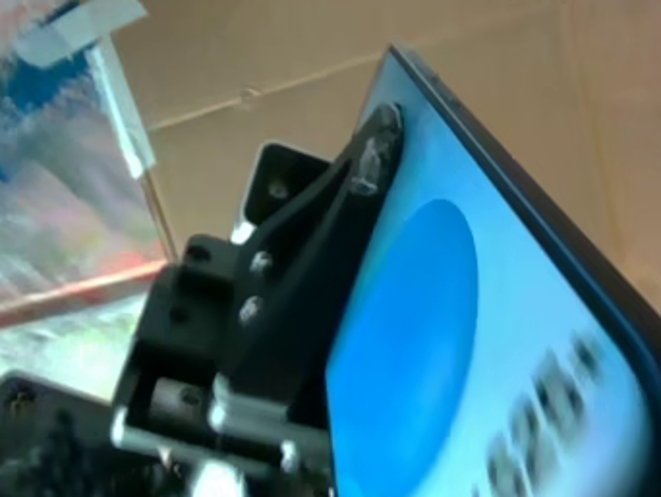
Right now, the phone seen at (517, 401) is 3.4 centimetres from the gripper tips.
